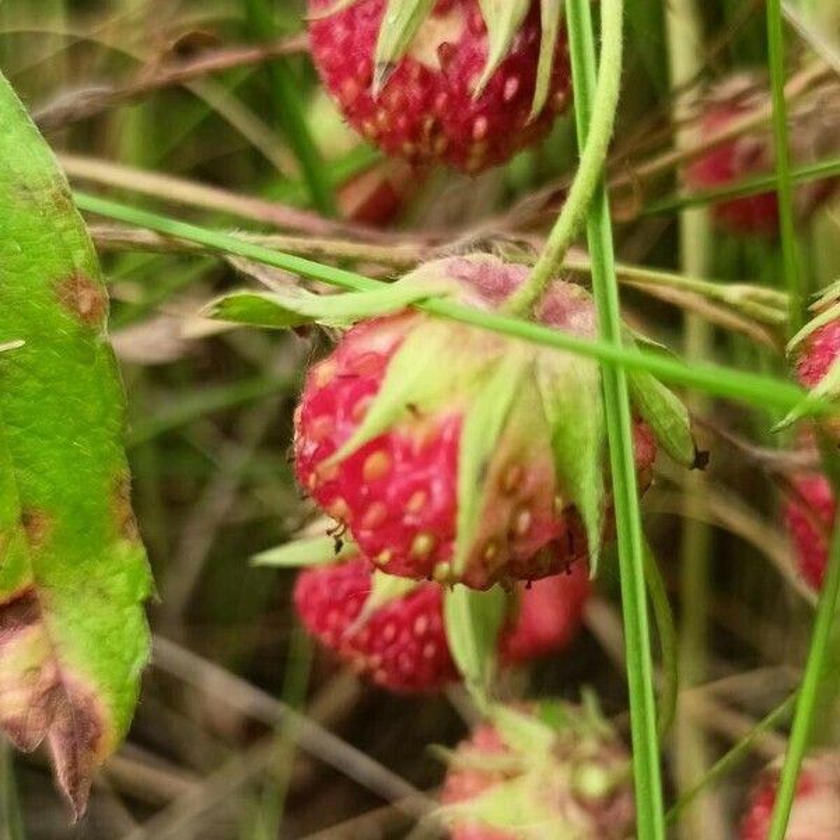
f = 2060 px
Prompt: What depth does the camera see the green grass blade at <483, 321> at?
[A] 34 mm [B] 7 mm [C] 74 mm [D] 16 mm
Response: C

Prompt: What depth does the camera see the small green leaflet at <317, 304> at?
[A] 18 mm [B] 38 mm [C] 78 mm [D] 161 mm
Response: C

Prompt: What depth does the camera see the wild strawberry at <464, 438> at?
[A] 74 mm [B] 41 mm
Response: A

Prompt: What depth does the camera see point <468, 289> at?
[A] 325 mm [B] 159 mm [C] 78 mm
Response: C

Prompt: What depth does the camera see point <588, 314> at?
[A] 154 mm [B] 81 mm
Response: B

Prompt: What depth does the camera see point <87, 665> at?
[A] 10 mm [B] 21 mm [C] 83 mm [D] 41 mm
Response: C

